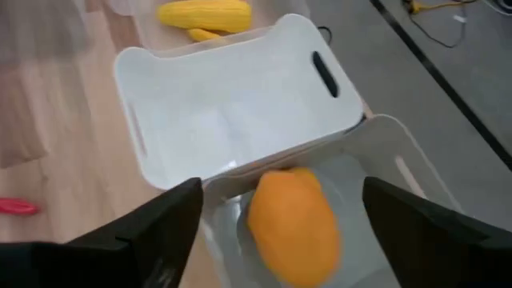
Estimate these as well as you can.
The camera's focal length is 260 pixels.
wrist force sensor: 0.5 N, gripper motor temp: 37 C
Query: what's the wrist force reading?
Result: The wrist force sensor reads 0.5 N.
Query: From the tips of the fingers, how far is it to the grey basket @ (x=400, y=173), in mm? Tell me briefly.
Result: 196 millimeters from the fingertips.
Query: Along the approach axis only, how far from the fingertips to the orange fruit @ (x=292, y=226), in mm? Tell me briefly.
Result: Looks like 82 millimeters.
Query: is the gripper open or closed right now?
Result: It's open, with a wide gap between the fingers.
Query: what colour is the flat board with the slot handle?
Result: White
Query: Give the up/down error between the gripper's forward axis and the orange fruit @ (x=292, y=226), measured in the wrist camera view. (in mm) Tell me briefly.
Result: Move 82 millimeters down.
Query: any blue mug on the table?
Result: No, no blue mug
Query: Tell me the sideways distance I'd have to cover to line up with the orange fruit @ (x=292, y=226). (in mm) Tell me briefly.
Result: Looks like 17 millimeters to the right.
